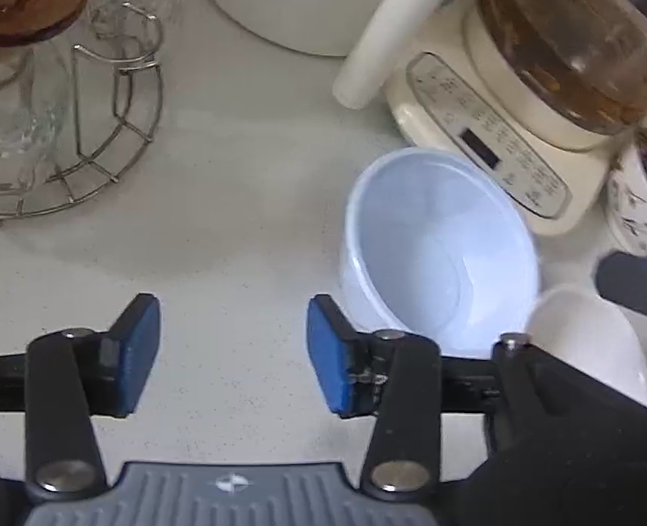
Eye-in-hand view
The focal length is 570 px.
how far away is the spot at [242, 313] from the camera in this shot approx. 28.2 centimetres
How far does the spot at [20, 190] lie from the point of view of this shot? approx. 25.3 centimetres
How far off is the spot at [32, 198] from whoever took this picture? approx. 25.7 centimetres
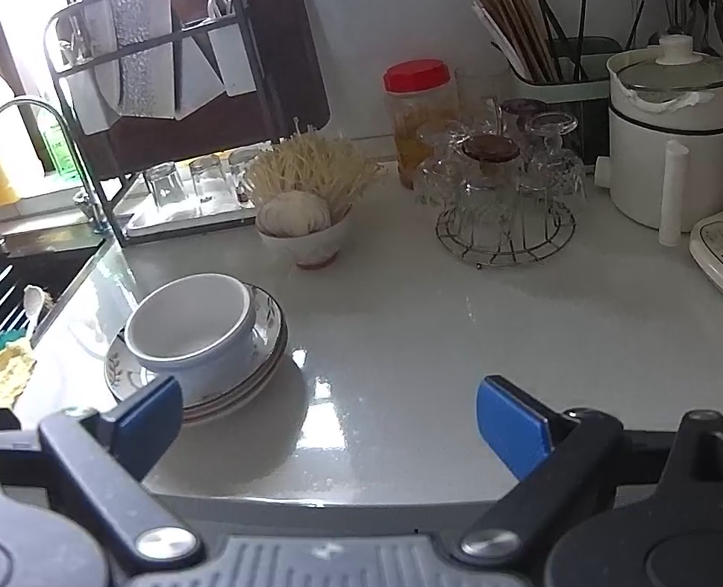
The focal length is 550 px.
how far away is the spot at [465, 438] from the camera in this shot approx. 42.8 centimetres
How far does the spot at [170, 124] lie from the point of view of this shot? approx. 74.3 centimetres
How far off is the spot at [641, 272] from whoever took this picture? approx. 54.0 centimetres
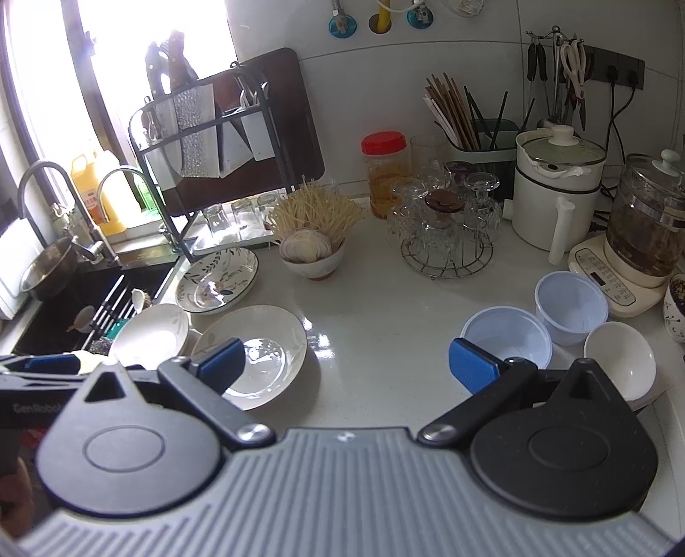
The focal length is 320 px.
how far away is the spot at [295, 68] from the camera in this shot approx. 54.6 centimetres
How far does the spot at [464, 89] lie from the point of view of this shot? approx. 54.0 centimetres
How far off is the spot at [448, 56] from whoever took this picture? approx. 53.0 centimetres
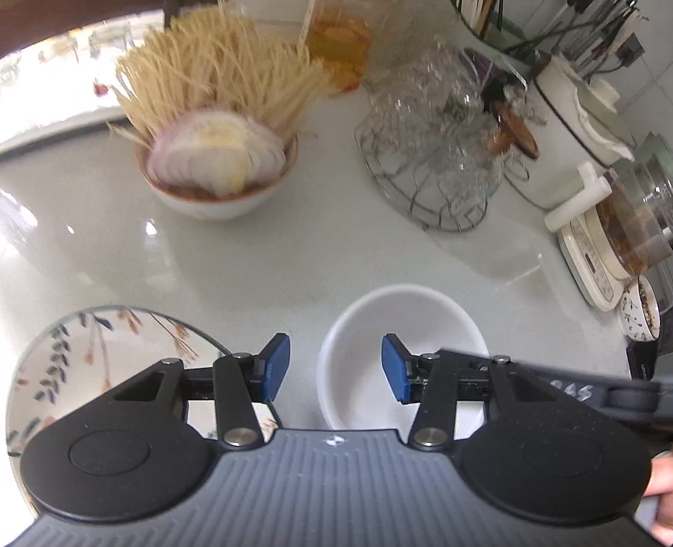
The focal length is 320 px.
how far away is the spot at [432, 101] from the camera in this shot approx. 23.0 centimetres
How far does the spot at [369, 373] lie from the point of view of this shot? approx. 21.7 centimetres
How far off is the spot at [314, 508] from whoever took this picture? approx. 4.2 centimetres
